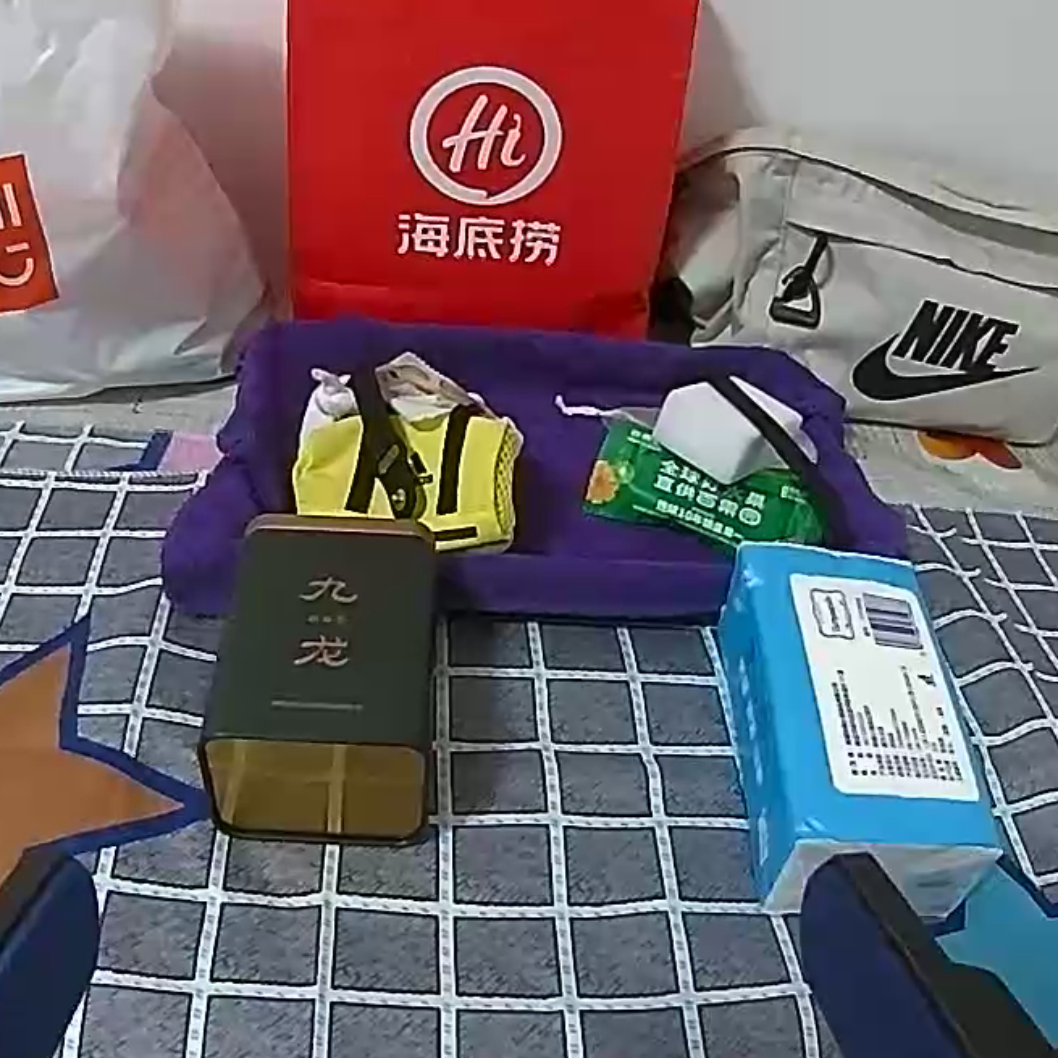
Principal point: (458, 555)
**Question:** Using a camera-centered coordinate system with x right, y down, z forward, where is the green packet, in centimetres?
**Answer:** (10.0, -5.9, 51.2)

